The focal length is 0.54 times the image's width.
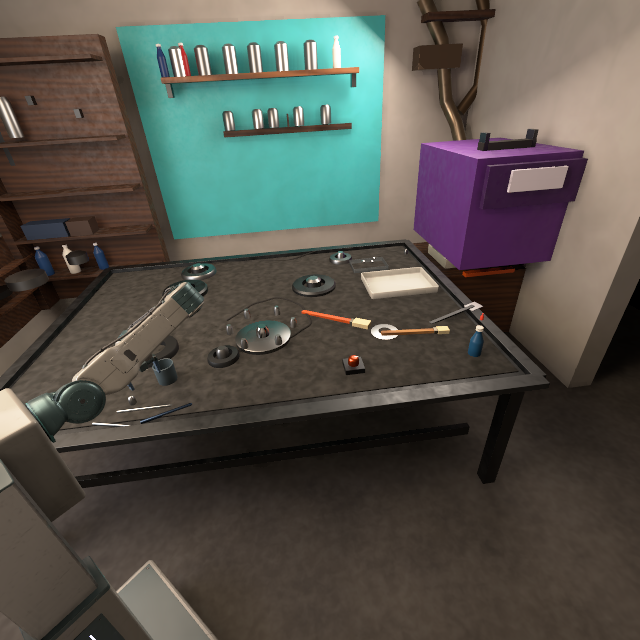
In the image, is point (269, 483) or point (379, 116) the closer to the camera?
point (269, 483)

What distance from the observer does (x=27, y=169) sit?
289.2 centimetres

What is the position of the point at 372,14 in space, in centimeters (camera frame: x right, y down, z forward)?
(44.4, -258.3, 302.5)

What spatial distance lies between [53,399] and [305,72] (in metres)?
3.138

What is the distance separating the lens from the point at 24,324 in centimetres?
308.0

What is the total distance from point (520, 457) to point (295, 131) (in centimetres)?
319.7

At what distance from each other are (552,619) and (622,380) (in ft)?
6.211

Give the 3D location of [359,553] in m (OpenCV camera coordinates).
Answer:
(0.192, 1.133, 1.737)

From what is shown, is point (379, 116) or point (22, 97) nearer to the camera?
point (22, 97)

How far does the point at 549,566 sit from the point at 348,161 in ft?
11.243

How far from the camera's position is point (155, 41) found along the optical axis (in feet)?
9.583

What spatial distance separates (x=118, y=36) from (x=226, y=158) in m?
1.168

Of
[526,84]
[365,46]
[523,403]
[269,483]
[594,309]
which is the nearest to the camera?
[269,483]

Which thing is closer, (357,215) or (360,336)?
(360,336)

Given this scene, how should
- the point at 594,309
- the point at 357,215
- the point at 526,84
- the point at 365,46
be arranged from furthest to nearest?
the point at 357,215, the point at 365,46, the point at 526,84, the point at 594,309

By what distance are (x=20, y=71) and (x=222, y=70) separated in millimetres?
1453

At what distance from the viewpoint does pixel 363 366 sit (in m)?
1.665

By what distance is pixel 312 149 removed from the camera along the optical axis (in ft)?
11.429

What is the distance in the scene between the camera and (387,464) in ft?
7.039

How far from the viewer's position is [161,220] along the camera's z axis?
12.057 feet

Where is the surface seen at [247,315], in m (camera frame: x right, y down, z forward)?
(-0.409, -0.025, 2.018)

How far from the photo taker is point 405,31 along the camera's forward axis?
10.213ft

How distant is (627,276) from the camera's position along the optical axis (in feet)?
7.043
